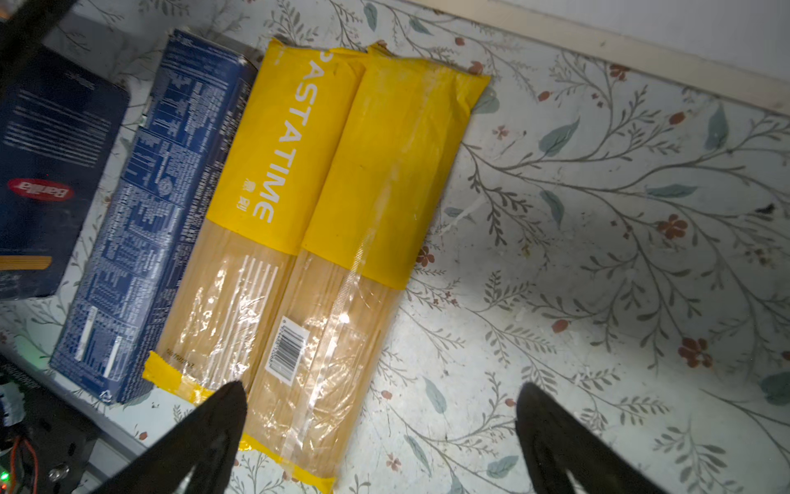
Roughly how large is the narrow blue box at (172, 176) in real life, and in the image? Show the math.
True size ≈ 26.4 cm
Opposite edges: (93, 394), (220, 47)
Apparent size = √((220 − 93)² + (394 − 47)²) = 370 px
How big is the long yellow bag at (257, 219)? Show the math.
True size ≈ 25.7 cm
Opposite edges: (188, 399), (322, 51)
Apparent size = √((322 − 188)² + (399 − 51)²) = 373 px
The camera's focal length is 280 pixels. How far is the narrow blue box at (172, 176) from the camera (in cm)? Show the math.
Depth = focal length × true size ÷ apparent size = 280 × 26.4 ÷ 370 = 20.0 cm
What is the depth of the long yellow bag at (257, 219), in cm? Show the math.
Depth = focal length × true size ÷ apparent size = 280 × 25.7 ÷ 373 = 19.3 cm
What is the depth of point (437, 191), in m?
0.195
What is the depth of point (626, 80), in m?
0.190
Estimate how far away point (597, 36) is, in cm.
13.3
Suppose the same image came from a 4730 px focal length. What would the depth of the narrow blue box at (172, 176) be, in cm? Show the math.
Depth = focal length × true size ÷ apparent size = 4730 × 26.4 ÷ 370 = 337.5 cm
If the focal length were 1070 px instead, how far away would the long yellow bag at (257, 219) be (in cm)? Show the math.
Depth = focal length × true size ÷ apparent size = 1070 × 25.7 ÷ 373 = 73.7 cm
